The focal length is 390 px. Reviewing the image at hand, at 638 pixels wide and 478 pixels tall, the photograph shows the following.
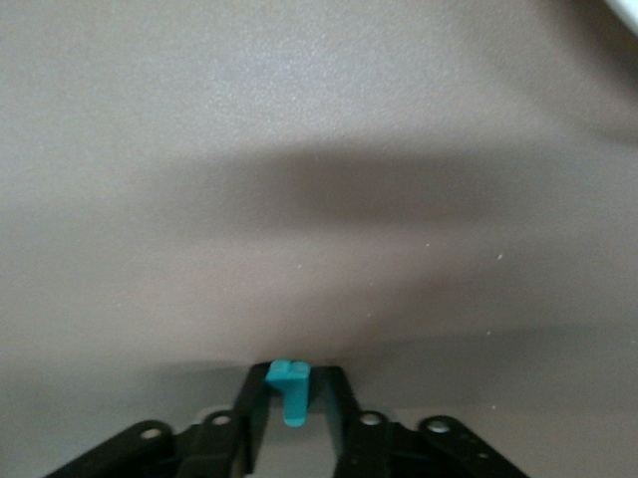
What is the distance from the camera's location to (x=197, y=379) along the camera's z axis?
16.0cm

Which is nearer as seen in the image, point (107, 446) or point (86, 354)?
point (107, 446)

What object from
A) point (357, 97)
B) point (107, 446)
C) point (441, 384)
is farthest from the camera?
point (441, 384)

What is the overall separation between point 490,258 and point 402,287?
34 mm

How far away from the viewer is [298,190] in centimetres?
13.7

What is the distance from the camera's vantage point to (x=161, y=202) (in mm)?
140

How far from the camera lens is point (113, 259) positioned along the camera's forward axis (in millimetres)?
147

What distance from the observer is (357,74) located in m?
0.13

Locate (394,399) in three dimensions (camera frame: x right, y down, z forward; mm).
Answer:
(30, 64, 158)

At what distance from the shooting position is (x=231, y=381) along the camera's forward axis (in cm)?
15.9

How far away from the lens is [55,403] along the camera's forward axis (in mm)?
167

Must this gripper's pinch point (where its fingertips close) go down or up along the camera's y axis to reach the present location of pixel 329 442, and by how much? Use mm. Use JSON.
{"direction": "down", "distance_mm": 24}

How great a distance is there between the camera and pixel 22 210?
14.4 cm

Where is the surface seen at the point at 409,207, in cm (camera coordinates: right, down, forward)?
(3.1, -1.3, 13.7)

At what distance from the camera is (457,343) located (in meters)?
0.15

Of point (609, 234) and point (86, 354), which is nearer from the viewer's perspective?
point (609, 234)

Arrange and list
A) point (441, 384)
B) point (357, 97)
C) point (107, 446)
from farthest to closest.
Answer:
1. point (441, 384)
2. point (357, 97)
3. point (107, 446)

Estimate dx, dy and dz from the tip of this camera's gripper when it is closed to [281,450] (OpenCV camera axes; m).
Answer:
(-0.007, 0.028, 0.003)

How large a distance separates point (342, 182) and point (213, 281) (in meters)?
0.06

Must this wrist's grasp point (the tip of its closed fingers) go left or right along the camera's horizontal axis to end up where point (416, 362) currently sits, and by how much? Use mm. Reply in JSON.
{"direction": "right", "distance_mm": 48}

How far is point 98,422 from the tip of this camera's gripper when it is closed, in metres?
0.09

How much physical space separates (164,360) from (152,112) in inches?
3.84

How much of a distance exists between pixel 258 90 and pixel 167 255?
2.72 inches

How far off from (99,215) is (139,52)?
60 millimetres

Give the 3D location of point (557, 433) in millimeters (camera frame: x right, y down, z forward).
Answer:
(97, 79, 158)

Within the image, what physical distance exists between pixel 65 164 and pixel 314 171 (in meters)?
0.09
